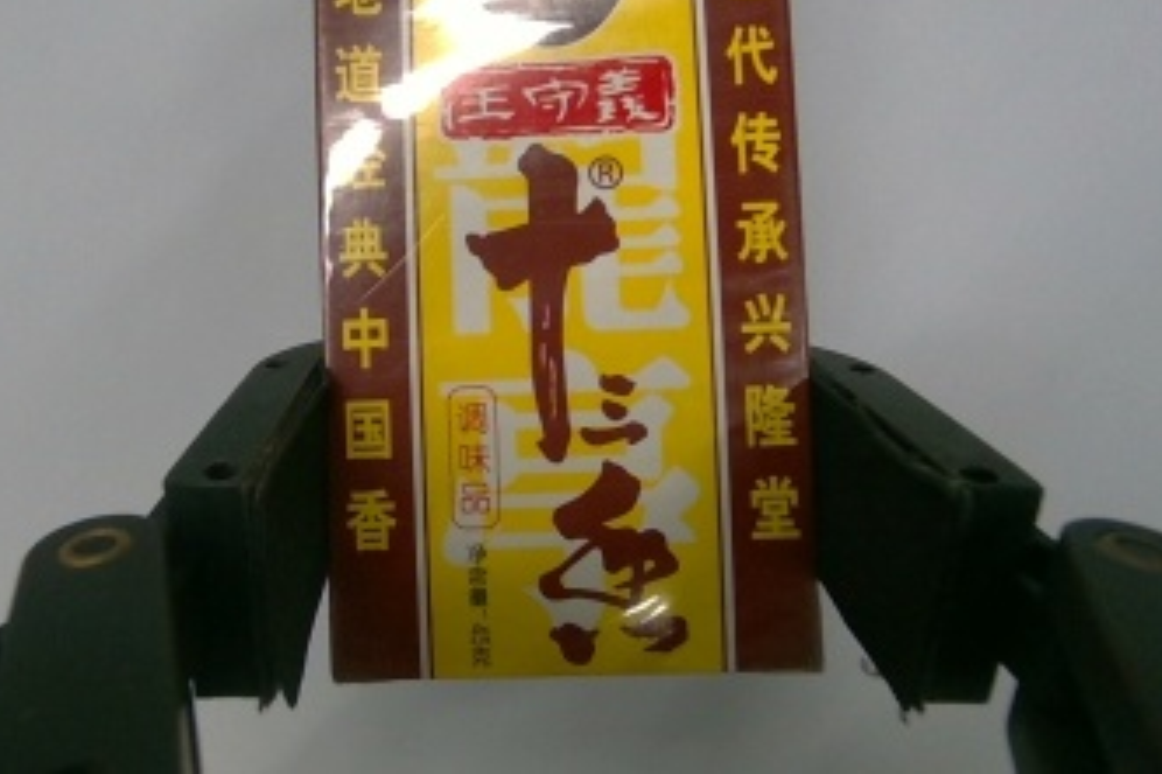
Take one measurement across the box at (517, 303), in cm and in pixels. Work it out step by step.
Actual span ≈ 5.2 cm
Edge pixels: (327, 308), (803, 296)
Span in pixels = √((803 − 327)² + (308 − 296)²) = 476 px
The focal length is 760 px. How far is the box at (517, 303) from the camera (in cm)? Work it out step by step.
Distance from the camera = focal length × actual span / span in pixels = 760 × 5.2 / 476 = 8.3 cm
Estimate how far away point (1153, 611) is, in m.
0.053
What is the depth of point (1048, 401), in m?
0.126
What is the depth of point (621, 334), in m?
0.082
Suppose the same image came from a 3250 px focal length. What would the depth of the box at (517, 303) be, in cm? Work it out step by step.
Distance from the camera = focal length × actual span / span in pixels = 3250 × 5.2 / 476 = 35.5 cm
